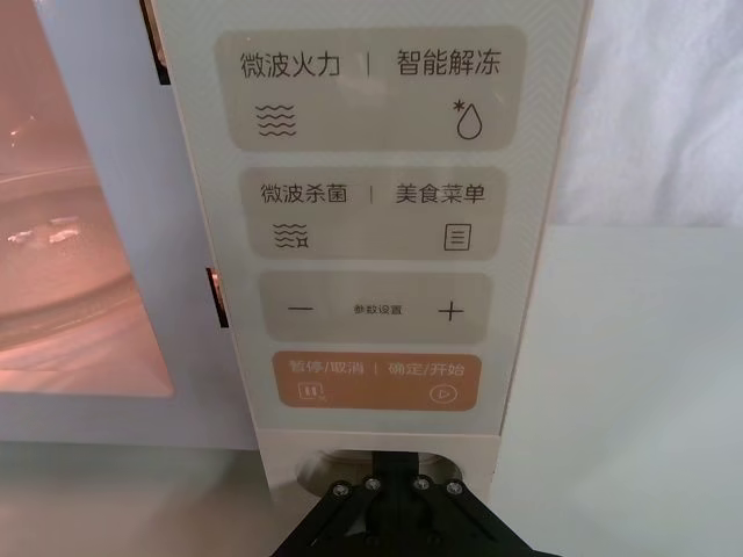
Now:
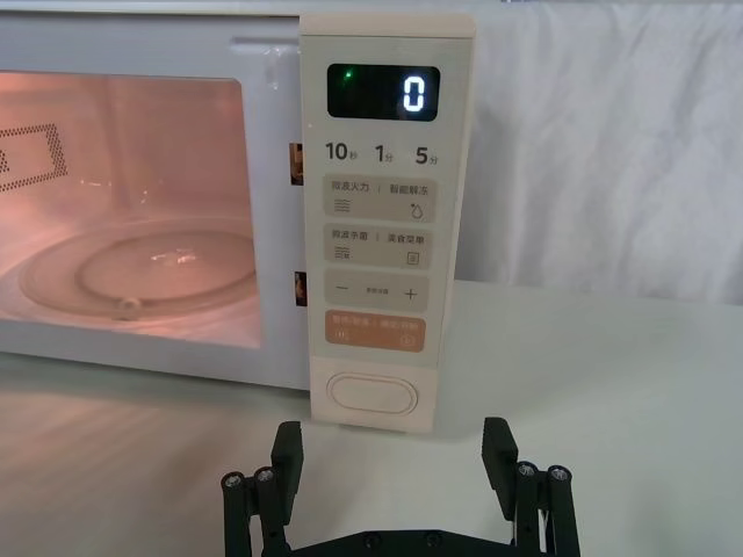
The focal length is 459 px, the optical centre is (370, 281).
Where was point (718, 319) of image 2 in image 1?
out of view
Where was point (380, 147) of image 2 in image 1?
out of view
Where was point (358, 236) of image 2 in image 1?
[324, 195]
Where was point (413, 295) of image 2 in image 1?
[456, 312]
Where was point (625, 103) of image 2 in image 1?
out of view
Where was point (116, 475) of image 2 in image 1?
out of view
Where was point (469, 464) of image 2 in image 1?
out of view
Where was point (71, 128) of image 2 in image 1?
out of view
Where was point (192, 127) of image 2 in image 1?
hidden
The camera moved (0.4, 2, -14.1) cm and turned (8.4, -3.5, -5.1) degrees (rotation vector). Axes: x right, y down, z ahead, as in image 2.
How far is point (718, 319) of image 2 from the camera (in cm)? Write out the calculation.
Match in image 1: out of view, so can't triangulate
Estimated depth ~ 47.6 cm
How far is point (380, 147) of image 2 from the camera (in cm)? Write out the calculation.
Match in image 1: out of view, so can't triangulate
Estimated depth ~ 22.4 cm
